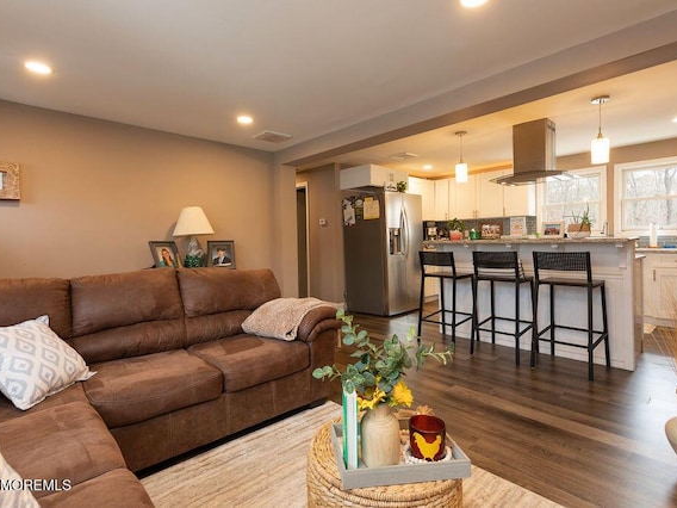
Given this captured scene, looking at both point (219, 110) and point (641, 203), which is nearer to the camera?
point (219, 110)

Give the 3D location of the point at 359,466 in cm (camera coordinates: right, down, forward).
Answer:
(7, 69, 120)

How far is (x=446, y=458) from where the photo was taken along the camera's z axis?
4.12 feet

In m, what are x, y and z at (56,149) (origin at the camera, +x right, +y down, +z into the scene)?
(-2.46, -0.91, 3.20)

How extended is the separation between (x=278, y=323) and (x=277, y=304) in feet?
0.83

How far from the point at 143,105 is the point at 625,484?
159 inches

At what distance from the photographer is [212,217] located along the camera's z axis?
4245 millimetres

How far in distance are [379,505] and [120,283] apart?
2191 mm

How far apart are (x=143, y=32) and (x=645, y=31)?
2.83 m

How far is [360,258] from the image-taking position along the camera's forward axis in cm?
574

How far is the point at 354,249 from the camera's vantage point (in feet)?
19.1

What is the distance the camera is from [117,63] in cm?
242

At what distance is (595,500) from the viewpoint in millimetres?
1640

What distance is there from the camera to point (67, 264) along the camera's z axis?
328 centimetres

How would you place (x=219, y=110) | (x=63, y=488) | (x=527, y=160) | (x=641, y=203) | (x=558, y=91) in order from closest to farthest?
(x=63, y=488) → (x=558, y=91) → (x=219, y=110) → (x=527, y=160) → (x=641, y=203)

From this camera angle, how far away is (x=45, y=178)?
124 inches

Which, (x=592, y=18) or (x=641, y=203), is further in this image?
(x=641, y=203)

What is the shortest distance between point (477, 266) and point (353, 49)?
7.77ft

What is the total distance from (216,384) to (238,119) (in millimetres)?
2541

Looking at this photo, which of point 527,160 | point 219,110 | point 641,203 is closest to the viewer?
point 219,110

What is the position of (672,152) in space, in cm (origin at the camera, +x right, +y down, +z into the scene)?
(428, -131, 486)

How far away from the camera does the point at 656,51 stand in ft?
7.05

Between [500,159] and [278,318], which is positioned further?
[500,159]
